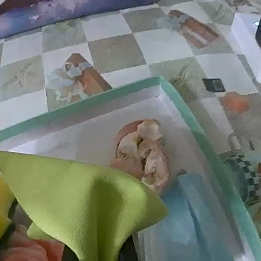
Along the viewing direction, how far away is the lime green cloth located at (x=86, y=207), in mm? 106 mm.
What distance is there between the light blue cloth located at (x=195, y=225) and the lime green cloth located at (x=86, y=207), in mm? 114 mm.
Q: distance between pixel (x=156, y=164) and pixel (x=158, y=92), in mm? 102 mm.
